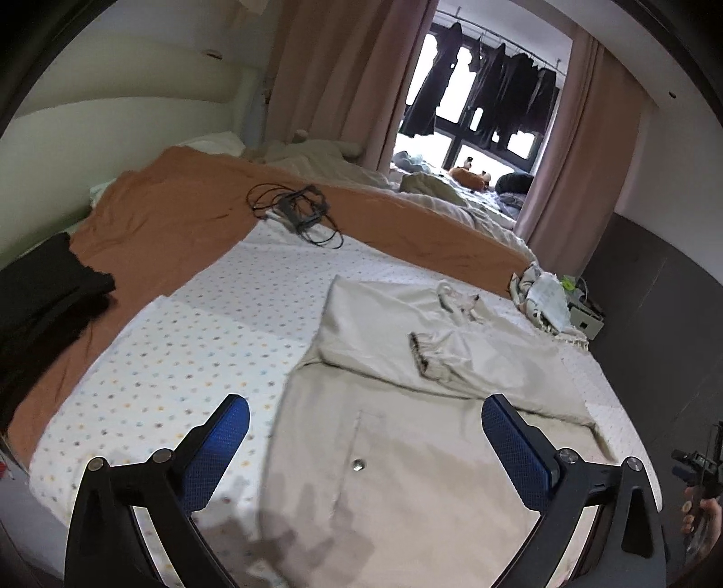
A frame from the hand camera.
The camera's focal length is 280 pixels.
Q1. Pixel (420, 280) is how far from the camera? I need it in centimeters. Round it. Number only.
A1. 76

Q2. Pixel (440, 373) further away than pixel (557, 268)? Yes or no?
A2. no

Q3. Estimate the camera's range to pixel (575, 316). I need it in centimeters. Round it. Number only.
A3. 129

Q4. What's the distance to pixel (598, 254) from the camera position? I need it in centimeters. Round it. Number only.
A4. 144

Q5. What's the z-distance of pixel (317, 201) from the camera? I need it in centimeters. Round it. Number only.
A5. 78

Q6. How far back from the lens is pixel (194, 362)? I need it in centimeters. Round it. Number only.
A6. 32

